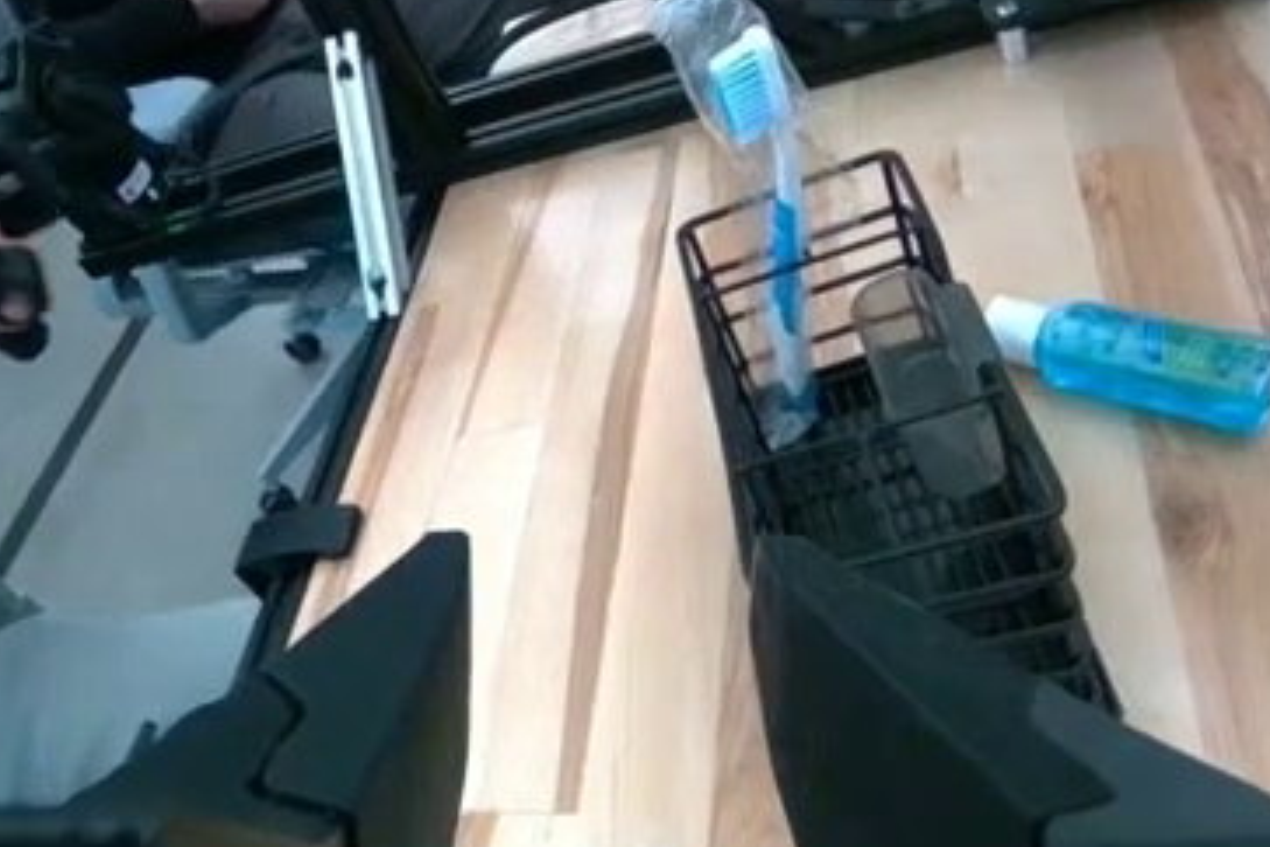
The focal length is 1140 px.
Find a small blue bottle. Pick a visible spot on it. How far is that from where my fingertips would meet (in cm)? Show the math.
Where the fingertips would meet: at (616, 579), depth ~ 10.9 cm
Small blue bottle: at (1184, 369), depth ~ 35.2 cm
Ahead = object depth - fingertip depth = 35.2 - 10.9 = 24.3 cm
Right of the fingertips ~ 20.2 cm
Down from the fingertips ~ -2.4 cm
Total distance = sqrt(ahead**2 + right**2 + down**2) = sqrt(24.3**2 + 20.2**2 + (-2.4)**2) = 31.7 cm
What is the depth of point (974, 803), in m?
0.063
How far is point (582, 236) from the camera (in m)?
0.575
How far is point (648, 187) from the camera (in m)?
0.578
